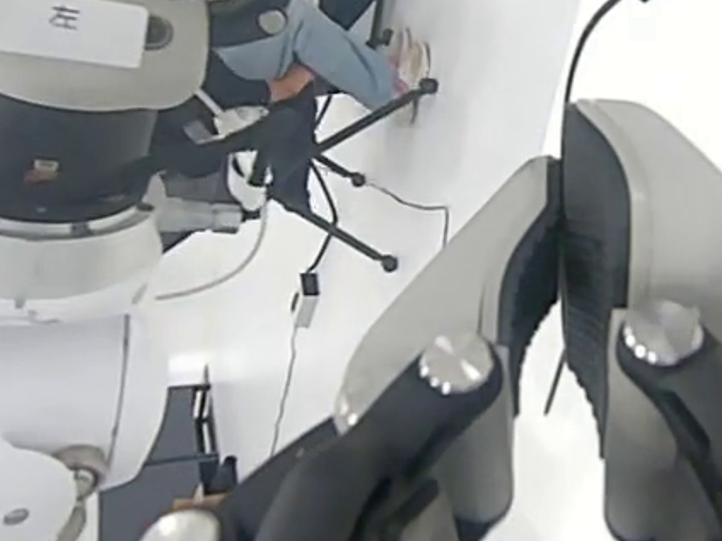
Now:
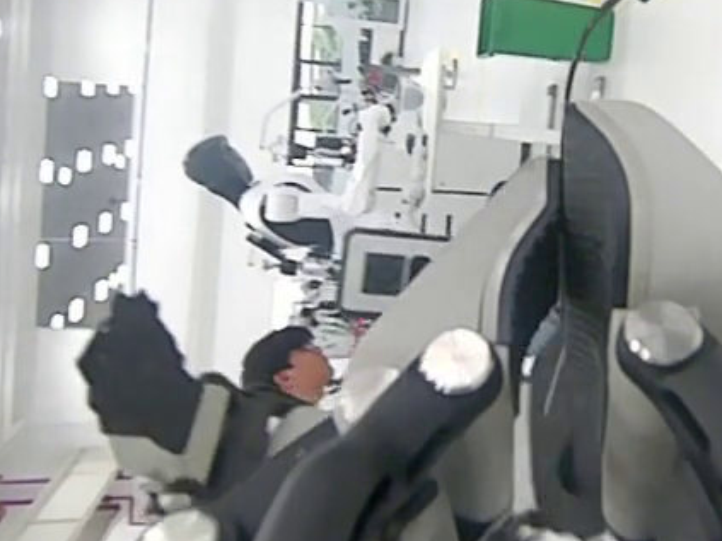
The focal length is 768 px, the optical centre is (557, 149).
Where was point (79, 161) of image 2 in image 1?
out of view
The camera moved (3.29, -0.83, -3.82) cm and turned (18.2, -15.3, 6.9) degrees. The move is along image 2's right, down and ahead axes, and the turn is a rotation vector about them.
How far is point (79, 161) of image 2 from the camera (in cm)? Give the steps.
Match in image 1: out of view, so can't triangulate
Depth ≈ 672.0 cm
